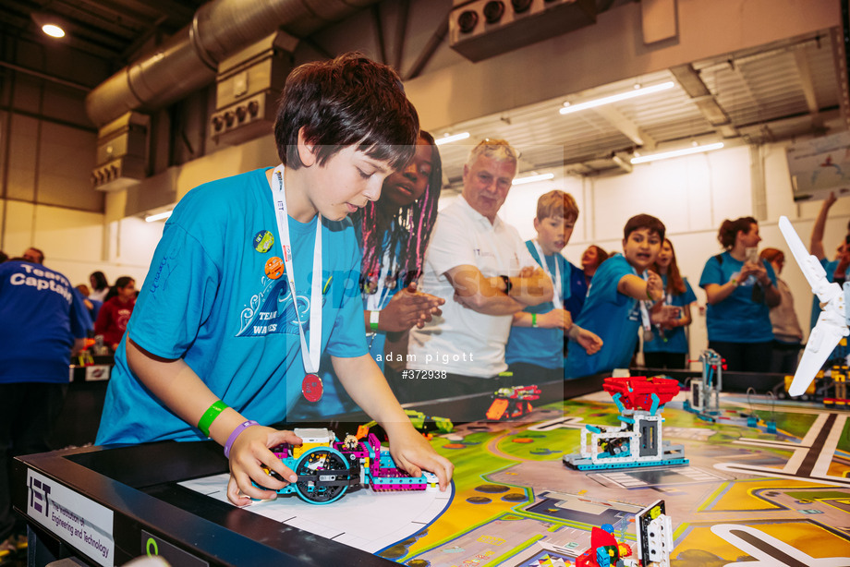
### What depth does the camera see the boy in blue shirt at (271, 286) at, in mm? A rough figure will do.
1172

### need distance the girl with braids at (391, 266) to the boy in blue shirt at (271, 286)
I need it in mm. A rough figure will do.
327

### depth from camera for the lego model on mat at (341, 467)
I need it in mm. A rough figure will do.
979

### I need the actual distance from the ribbon of medal at (316, 289) to the lego model on mat at (341, 467), not the on-screen one. I need it in mm. A rough figure will do.
362

### Distance from camera: which is greater, the girl with braids at (391, 266) or point (292, 133)?
girl with braids at (391, 266)

### Depth to the ribbon of medal at (316, 289), please. I need it in mm. A rough figure will do.
1229

### What's the z-distance of the blue t-shirt at (234, 309) from the camera, in mm? A rough figure will do.
1135

